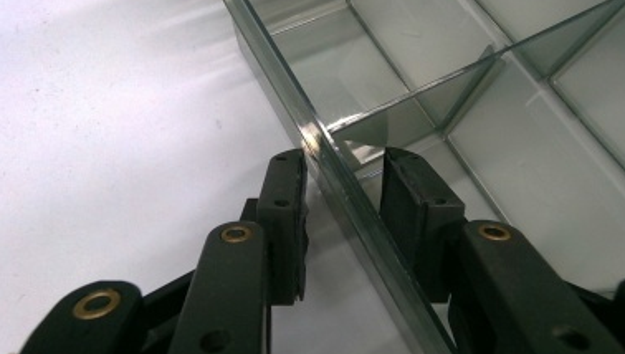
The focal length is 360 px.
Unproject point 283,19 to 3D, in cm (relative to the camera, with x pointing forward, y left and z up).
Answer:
(13.6, 1.1, 6.0)

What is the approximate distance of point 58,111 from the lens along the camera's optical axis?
122 mm

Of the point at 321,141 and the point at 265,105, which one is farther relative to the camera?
the point at 265,105

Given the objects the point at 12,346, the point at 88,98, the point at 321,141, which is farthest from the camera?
the point at 88,98

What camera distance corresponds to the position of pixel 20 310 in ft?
0.328

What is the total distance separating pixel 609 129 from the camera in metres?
0.117

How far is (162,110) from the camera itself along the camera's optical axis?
0.123m

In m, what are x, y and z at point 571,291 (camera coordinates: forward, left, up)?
(0.050, -0.037, -0.017)

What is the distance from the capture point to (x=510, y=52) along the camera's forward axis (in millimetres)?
83

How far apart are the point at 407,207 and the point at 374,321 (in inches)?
1.73

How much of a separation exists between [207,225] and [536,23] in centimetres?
13.4

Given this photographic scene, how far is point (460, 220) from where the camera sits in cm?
6.9

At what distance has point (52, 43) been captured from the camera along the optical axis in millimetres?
131

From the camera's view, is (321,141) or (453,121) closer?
(321,141)

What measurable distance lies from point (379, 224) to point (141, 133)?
0.091 metres

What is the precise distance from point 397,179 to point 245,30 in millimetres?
53

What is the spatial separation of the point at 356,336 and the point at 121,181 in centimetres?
8.6

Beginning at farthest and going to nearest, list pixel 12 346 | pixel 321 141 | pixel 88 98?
pixel 88 98 → pixel 12 346 → pixel 321 141

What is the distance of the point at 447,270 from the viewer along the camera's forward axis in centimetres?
7.1

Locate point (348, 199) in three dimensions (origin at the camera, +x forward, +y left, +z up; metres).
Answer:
(0.074, -0.007, -0.005)

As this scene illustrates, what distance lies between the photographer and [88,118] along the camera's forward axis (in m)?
0.121

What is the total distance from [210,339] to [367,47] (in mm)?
116
